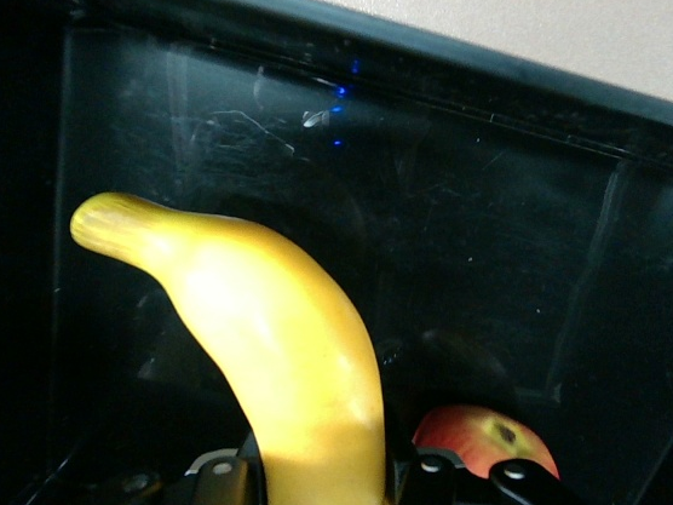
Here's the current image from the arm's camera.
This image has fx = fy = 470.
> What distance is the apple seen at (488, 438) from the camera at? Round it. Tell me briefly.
The camera is 19 cm from the apple seen at (488, 438).
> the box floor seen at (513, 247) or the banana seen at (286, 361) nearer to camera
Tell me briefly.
The nearer one is the banana.
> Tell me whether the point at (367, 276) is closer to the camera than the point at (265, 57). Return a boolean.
False
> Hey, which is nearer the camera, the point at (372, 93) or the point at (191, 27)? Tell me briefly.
the point at (191, 27)
